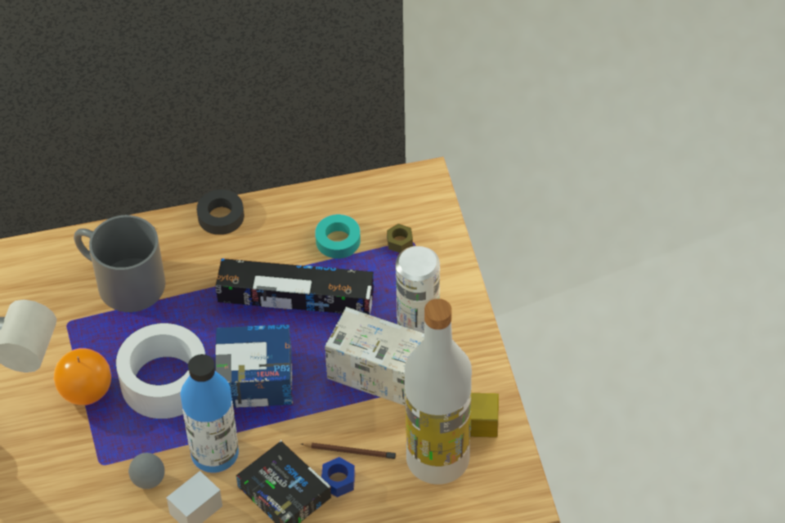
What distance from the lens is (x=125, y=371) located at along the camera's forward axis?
2550 millimetres

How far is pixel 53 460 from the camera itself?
2531 millimetres

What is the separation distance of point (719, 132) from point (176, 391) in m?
1.708

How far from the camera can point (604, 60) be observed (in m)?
4.060

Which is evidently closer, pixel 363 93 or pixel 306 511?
pixel 306 511

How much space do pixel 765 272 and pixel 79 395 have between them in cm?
159.9

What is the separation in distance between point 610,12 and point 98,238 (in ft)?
5.754

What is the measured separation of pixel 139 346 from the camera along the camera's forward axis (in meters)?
2.580

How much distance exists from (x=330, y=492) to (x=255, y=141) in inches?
31.74

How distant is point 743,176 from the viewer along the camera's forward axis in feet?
12.722

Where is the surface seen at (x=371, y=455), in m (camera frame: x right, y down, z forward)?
(-0.025, 0.233, 2.522)

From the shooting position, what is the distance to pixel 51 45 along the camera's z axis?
2885 millimetres

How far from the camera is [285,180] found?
3222mm

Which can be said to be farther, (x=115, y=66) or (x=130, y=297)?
(x=115, y=66)

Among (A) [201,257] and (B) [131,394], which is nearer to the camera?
(B) [131,394]

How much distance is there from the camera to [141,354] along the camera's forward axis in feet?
8.509

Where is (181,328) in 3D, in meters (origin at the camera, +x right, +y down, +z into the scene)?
(-0.260, 0.083, 2.587)
